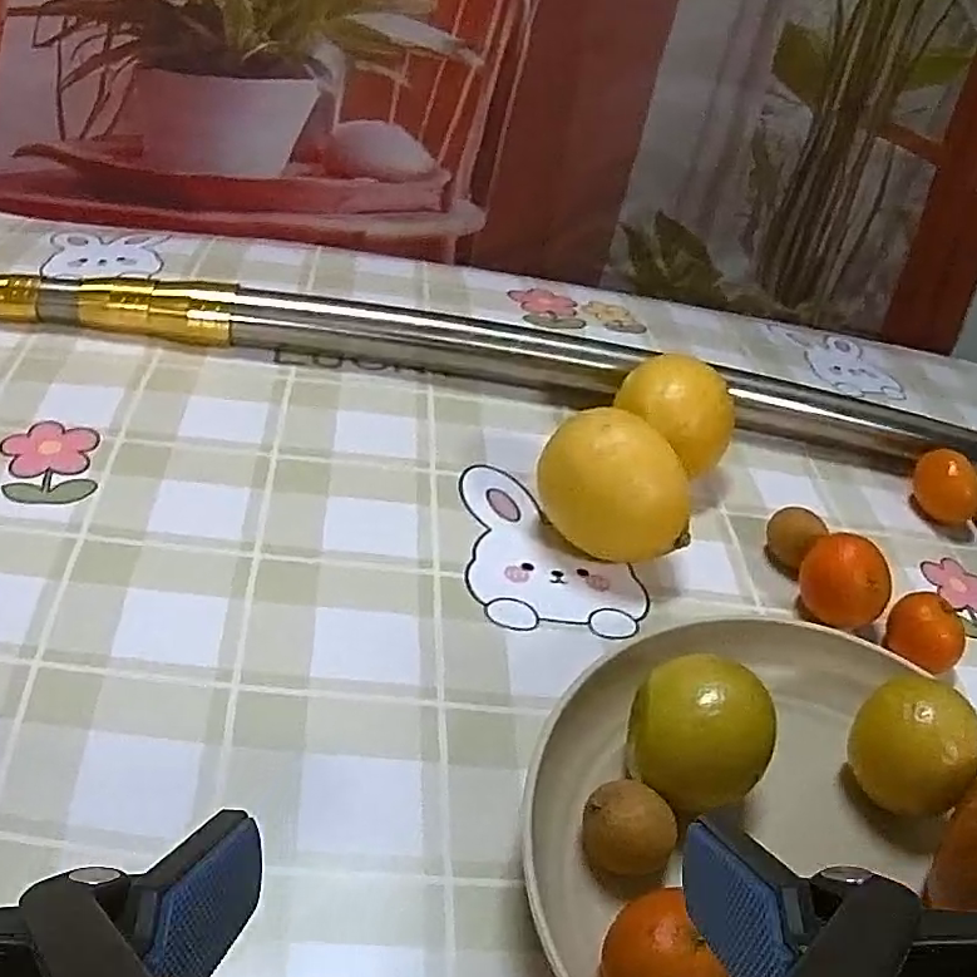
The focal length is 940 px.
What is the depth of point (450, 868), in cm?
26.1
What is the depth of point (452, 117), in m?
0.663
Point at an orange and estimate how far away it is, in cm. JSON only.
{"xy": [662, 973], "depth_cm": 21.4}
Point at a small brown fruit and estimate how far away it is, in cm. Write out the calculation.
Location: (627, 825)
Endpoints: (629, 779), (629, 876)
Size in pixels = 876 − 779 = 97 px
Physical size ≈ 2.7 cm
Distance = focal length × physical size / size in pixels = 940 × 2.7 / 97 = 26.2 cm
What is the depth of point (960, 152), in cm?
70.4
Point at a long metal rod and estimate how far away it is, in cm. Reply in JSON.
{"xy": [174, 311], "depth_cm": 41.9}
